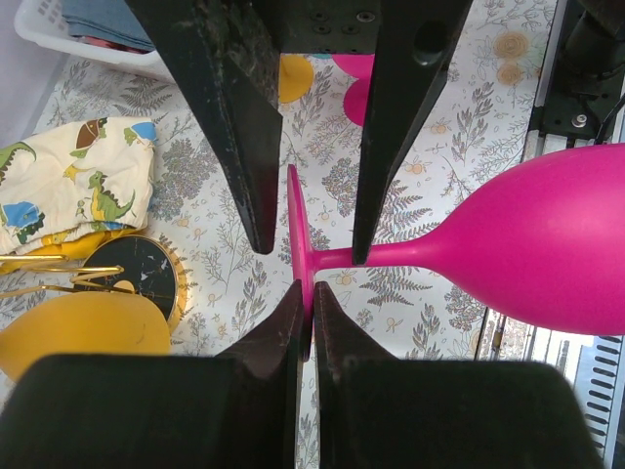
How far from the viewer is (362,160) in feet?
0.35

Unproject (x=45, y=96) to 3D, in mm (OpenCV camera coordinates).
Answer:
(-438, -233, 610)

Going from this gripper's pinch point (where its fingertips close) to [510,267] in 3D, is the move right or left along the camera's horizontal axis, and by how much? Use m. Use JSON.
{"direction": "right", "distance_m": 0.073}

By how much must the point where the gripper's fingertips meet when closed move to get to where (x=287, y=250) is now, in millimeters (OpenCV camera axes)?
(-29, -6, 306)

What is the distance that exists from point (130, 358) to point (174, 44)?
0.275ft

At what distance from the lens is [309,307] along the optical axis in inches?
4.92

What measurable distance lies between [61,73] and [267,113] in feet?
2.19

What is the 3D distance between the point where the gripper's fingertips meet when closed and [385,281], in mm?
287

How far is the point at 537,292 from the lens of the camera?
0.439 ft

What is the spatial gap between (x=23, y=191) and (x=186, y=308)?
27.0cm

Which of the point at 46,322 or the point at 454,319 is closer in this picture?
the point at 46,322

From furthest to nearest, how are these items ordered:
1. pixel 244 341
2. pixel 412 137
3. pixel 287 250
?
pixel 287 250
pixel 412 137
pixel 244 341

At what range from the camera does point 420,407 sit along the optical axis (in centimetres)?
3.1

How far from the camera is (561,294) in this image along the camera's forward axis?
0.427 ft

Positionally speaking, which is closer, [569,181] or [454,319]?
[569,181]

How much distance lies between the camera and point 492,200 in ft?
0.46

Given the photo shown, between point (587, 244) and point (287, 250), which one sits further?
point (287, 250)

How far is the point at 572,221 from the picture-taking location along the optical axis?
122 millimetres

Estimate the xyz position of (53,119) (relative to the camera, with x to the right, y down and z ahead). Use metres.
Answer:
(-0.414, -0.190, 0.593)

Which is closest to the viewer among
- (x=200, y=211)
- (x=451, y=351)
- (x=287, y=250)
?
(x=451, y=351)

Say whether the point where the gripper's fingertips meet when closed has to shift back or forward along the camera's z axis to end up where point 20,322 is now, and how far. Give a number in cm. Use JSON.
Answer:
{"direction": "forward", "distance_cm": 8.2}

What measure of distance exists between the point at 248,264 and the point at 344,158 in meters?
0.17

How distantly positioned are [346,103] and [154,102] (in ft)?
0.94

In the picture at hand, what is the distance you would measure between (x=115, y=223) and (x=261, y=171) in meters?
0.41

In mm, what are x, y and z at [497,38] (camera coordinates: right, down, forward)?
(226, -249, 464)

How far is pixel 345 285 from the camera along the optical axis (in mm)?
431

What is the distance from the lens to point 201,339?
0.45m
